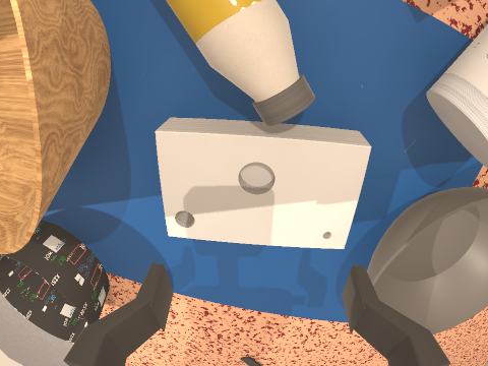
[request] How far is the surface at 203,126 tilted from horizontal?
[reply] 90°
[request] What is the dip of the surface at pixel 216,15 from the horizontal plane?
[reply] 10°
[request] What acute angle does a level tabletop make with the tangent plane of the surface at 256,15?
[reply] 29°
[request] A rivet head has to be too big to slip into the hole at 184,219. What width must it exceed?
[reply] 1.3 centimeters
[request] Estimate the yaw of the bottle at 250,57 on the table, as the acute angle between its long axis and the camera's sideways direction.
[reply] 57°
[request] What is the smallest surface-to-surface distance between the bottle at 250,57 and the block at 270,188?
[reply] 0.6 centimeters
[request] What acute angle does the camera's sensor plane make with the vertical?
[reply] 60°
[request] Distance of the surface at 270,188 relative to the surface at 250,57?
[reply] 7.6 centimeters
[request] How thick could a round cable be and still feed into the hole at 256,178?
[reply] 2.1 centimeters
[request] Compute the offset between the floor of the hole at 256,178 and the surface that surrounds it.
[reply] 0.9 centimeters
